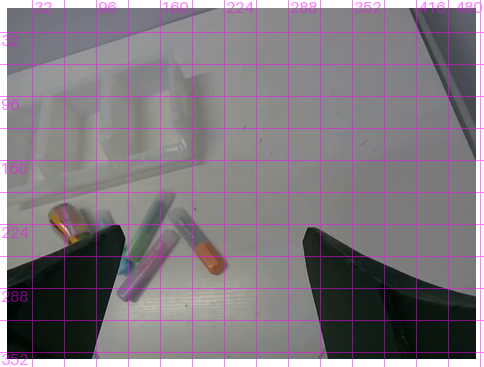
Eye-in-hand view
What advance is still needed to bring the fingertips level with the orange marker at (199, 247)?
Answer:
14.7 centimeters in the pointing direction.
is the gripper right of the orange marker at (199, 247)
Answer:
Yes
